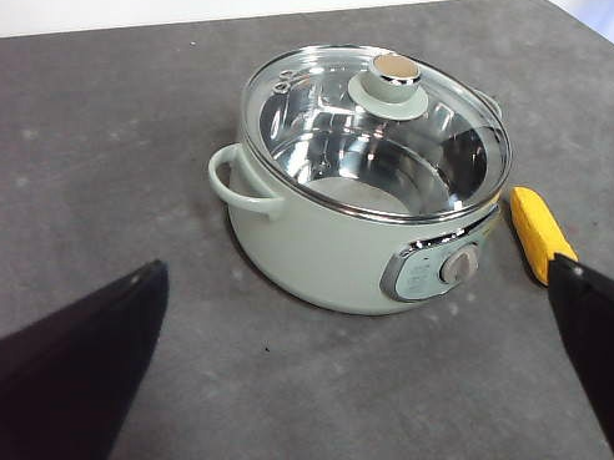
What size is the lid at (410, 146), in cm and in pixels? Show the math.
Real span ≈ 23.2 cm
Edge pixels: (245, 91), (506, 178)
Span in pixels = √((506 - 245)² + (178 - 91)²) = 275 px
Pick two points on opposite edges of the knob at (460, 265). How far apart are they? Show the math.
Real span ≈ 3.7 cm
Edge pixels: (444, 282), (477, 249)
Span in pixels = √((477 - 444)² + (282 - 249)²) = 47 px
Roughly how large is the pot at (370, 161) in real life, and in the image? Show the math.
Real span ≈ 21.8 cm
Edge pixels: (241, 122), (485, 239)
Span in pixels = √((485 - 241)² + (239 - 122)²) = 271 px
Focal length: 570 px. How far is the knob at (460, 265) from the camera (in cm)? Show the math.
Distance = focal length · real span / span in pixels = 570 · 3.7 / 47 = 44.9 cm
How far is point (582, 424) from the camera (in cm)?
46.7
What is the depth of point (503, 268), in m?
0.581
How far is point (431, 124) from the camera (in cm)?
57.3
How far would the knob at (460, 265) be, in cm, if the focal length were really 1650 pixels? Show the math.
Distance = focal length · real span / span in pixels = 1650 · 3.7 / 47 = 129.9 cm
